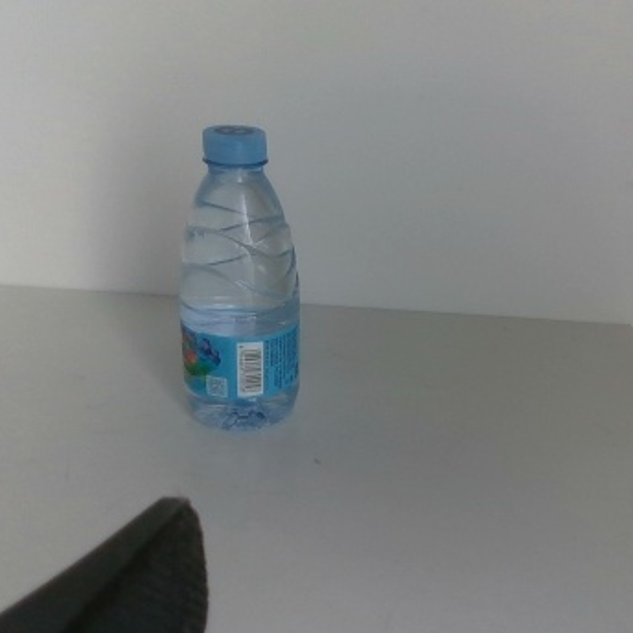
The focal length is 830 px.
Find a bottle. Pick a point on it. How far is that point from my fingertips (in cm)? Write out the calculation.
Where the fingertips would meet: at (464, 551), depth ≈ 11.9 cm
Bottle: at (240, 282), depth ≈ 46.0 cm
Forward = object depth - fingertip depth = 46.0 - 11.9 = 34.1 cm
Right of the fingertips ≈ -10.5 cm
Down from the fingertips ≈ -5.8 cm
Distance = √(forward² + right² + down²) = √(34.1² + (-10.5)² + (-5.8)²) = 36.1 cm
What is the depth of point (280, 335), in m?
0.480
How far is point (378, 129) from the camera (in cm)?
61.3
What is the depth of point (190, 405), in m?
0.509
